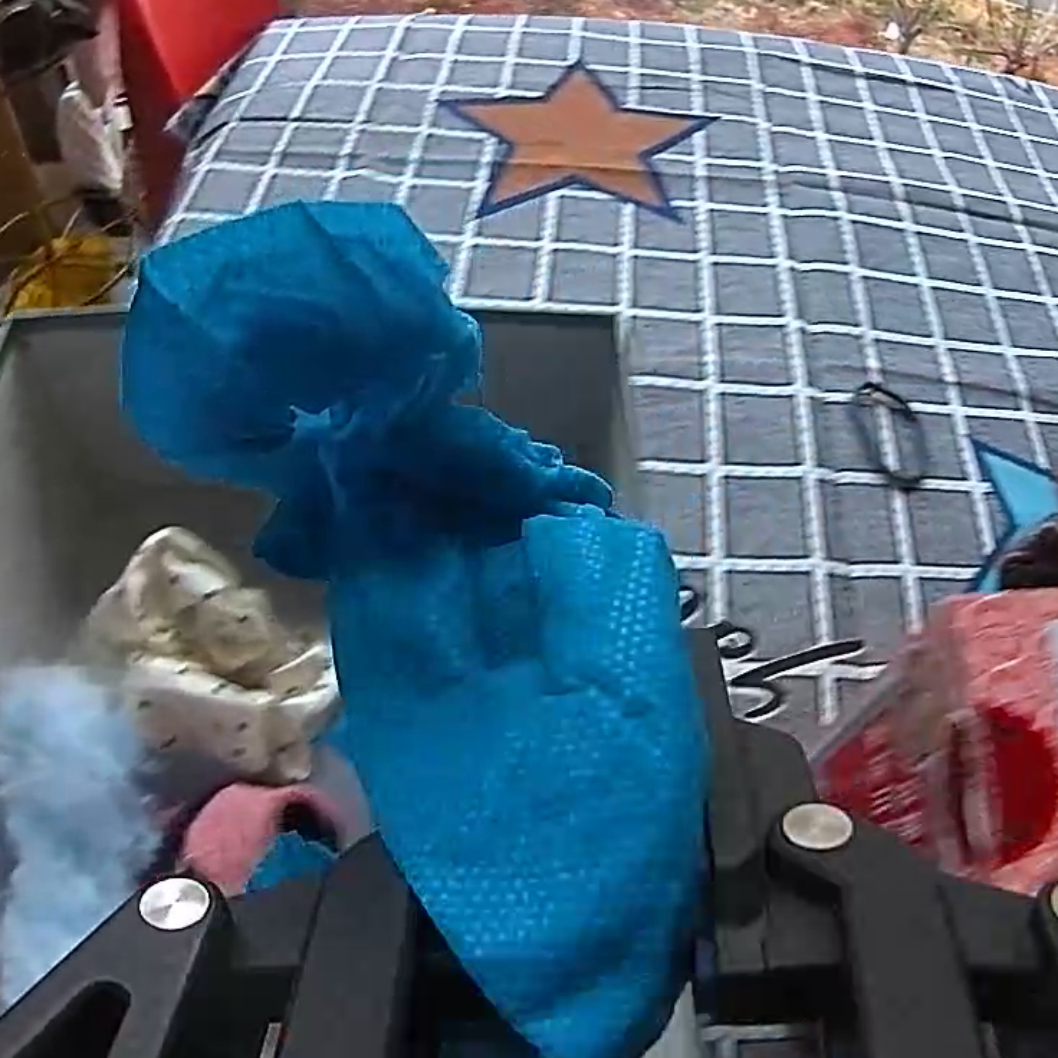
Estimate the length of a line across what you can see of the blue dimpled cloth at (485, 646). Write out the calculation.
Physical size ≈ 3.8 cm
Opposite edges: (343, 708), (673, 565)
Apparent size = √((673 - 343)² + (708 - 565)²) = 360 px
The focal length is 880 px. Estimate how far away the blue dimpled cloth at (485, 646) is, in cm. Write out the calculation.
Distance from the camera = focal length · physical size / apparent size = 880 · 3.8 / 360 = 9.3 cm
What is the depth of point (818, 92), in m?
0.53
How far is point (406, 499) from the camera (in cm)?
9.6
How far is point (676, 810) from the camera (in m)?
0.08
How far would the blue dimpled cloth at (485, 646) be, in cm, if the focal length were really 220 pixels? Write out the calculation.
Distance from the camera = focal length · physical size / apparent size = 220 · 3.8 / 360 = 2.3 cm
